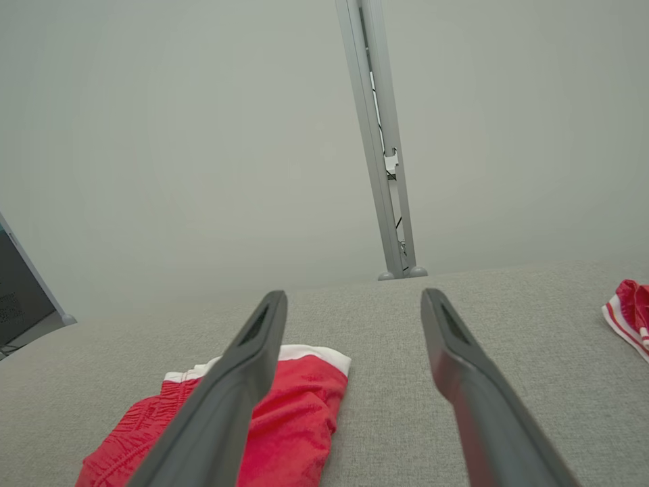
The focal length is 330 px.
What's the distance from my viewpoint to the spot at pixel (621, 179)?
Roughly 22.2 in
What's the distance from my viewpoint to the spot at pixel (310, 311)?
Roughly 16.1 in
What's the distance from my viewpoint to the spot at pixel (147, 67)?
Roughly 27.4 in
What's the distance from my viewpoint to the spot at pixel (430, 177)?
Roughly 26.0 in
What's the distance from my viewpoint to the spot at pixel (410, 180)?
Roughly 26.5 in
